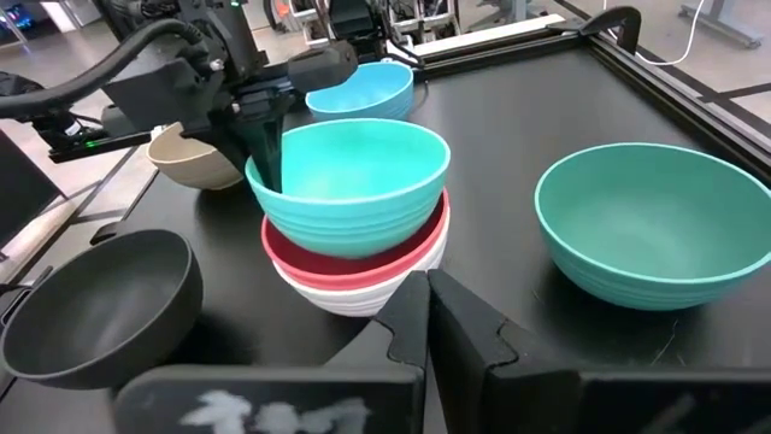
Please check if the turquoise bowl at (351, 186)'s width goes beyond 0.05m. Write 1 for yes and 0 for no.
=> 1
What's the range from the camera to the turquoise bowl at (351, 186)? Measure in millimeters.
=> 365mm
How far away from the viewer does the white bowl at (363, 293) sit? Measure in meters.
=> 0.262m
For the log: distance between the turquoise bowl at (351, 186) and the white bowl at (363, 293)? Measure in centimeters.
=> 13.2cm
